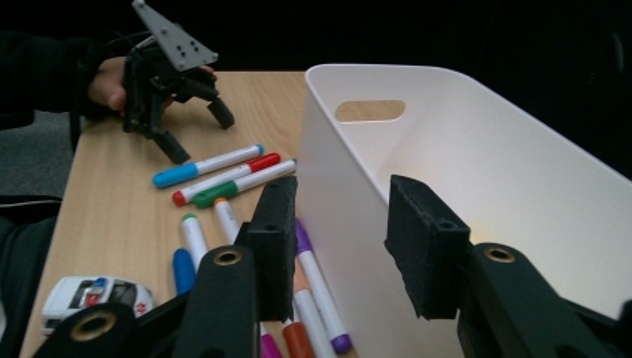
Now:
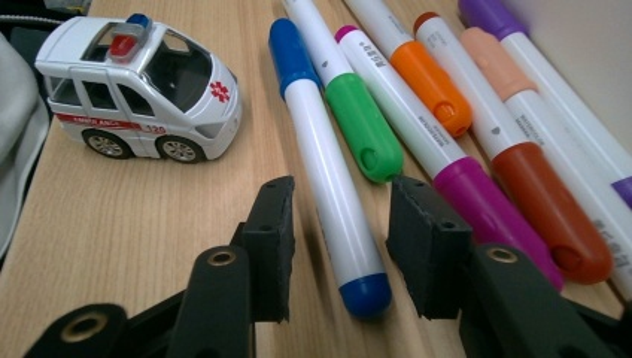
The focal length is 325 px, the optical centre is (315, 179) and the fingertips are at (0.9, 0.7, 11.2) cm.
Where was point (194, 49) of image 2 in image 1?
[128, 284]
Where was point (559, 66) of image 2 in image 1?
[323, 271]
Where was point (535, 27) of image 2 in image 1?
[316, 246]
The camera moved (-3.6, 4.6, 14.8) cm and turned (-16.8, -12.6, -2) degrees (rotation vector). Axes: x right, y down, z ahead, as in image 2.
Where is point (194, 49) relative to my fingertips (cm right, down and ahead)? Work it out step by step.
Match in image 1: (128, 284)
Lens distortion: small
With the camera's turn undone = (128, 284) rotated by (16.8, 12.6, 2) degrees = (218, 176)
Shift in y = 176 - 49 = 127 px
Pixels from centre = 176 - 179 = -3 px
Depth = (focal length · move down - pixels from centre · move ahead) / shift = (325 · 4.6 - (-3) · 14.8) / 127 = (1495 - (-44.4)) / 127 = 1539.4 / 127 = 12.1 cm
Right of the camera = (x - centre x) · depth / focal length = (194 - 315) · 12.1 / 325 = -4.5 cm
Down from the camera = (y - centre y) · depth / focal length = (49 - 179) · 12.1 / 325 = -4.8 cm
Offset = (right, down, depth) - fingertips = (-4.5, -4.8, 12.1) - (0.9, 0.7, 11.2) = (-5.4, -5.5, 0.9) cm
Between the fingers? no
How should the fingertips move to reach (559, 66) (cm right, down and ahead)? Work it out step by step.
Match in image 1: (323, 271)
Lens distortion: small
With the camera's turn undone = (323, 271) rotated by (16.8, 12.6, 2) degrees = (393, 176)
Shift in x = 393 - 559 = -166 px
Pixels from centre = 393 - 315 = 78 px
Depth = (focal length · move right - pixels from centre · move ahead) / shift = (325 · (-3.6) - 78 · 14.8) / (-166) = (-1170 - 1154.4) / (-166) = -2324.4 / (-166) = 14.0 cm
Right of the camera = (x - centre x) · depth / focal length = (559 - 315) · 14.0 / 325 = 10.5 cm
Down from the camera = (y - centre y) · depth / focal length = (66 - 179) · 14.0 / 325 = -4.9 cm
Offset = (right, down, depth) - fingertips = (10.5, -4.9, 14.0) - (0.9, 0.7, 11.2) = (9.6, -5.6, 2.8) cm
Between the fingers? no
